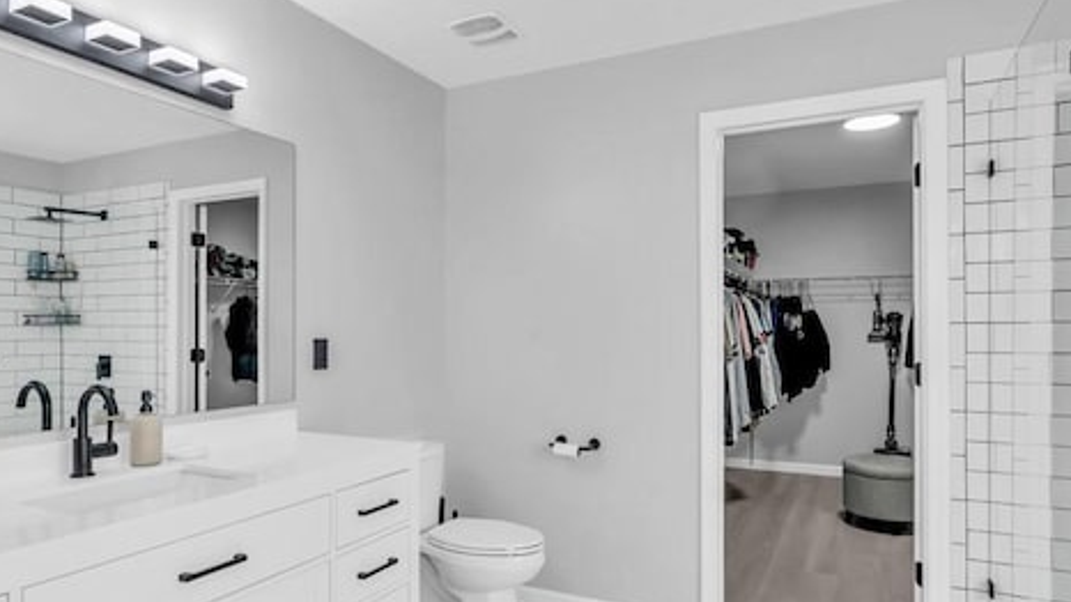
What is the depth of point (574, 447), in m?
2.988
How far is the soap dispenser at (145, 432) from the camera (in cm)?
185.0
